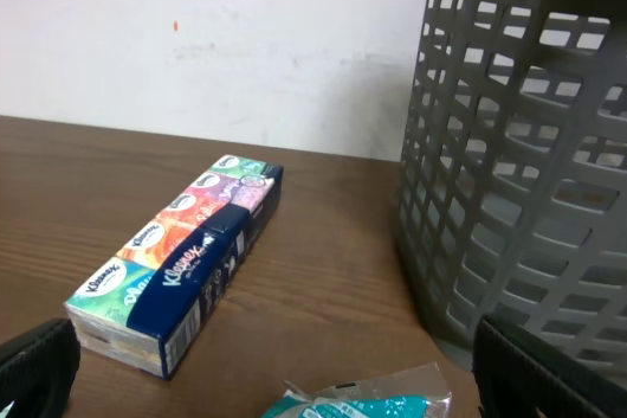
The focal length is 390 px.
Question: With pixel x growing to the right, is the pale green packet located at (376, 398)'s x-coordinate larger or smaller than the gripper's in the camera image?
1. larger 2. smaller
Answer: 1

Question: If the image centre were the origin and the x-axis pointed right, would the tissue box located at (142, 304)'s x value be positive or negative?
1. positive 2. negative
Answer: 2

